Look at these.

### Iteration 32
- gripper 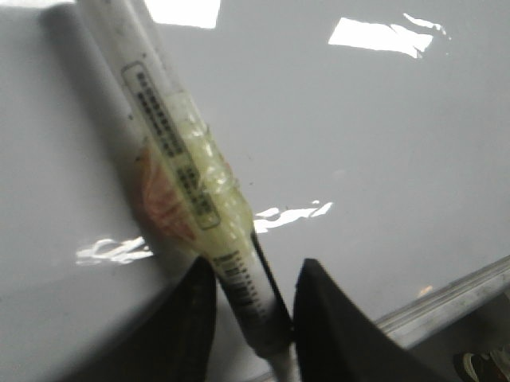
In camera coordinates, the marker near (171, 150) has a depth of 0.095 m.
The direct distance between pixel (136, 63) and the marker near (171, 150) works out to 0.022 m.
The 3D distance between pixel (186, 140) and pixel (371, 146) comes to 0.120 m.
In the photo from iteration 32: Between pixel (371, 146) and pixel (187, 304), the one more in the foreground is pixel (187, 304).

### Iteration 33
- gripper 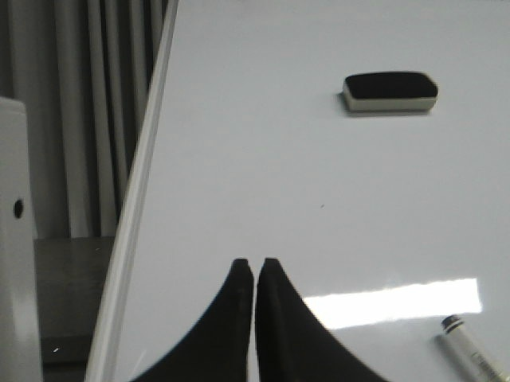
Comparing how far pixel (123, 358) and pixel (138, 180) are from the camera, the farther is pixel (138, 180).
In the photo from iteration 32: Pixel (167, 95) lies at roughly 0.094 m from the camera.
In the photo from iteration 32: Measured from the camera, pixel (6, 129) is 0.100 m away.
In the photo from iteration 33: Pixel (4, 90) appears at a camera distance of 0.805 m.
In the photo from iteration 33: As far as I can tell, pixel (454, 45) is 0.645 m from the camera.
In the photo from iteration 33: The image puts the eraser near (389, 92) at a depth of 0.497 m.
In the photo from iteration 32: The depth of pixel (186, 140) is 0.095 m.
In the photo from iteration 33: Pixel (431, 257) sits 0.353 m from the camera.
